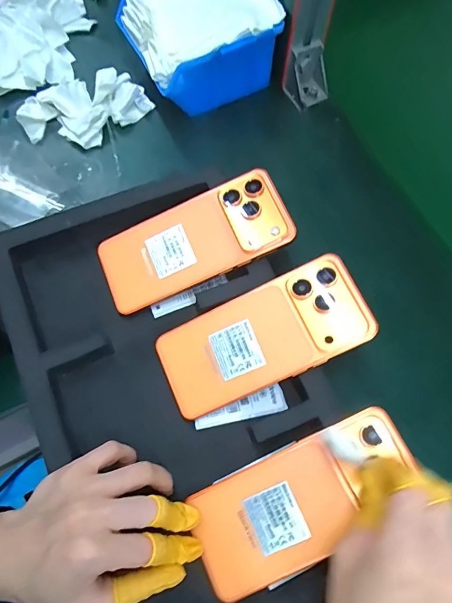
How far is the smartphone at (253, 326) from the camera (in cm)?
31.3
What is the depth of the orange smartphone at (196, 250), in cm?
34.1
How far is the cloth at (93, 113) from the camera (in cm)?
41.5
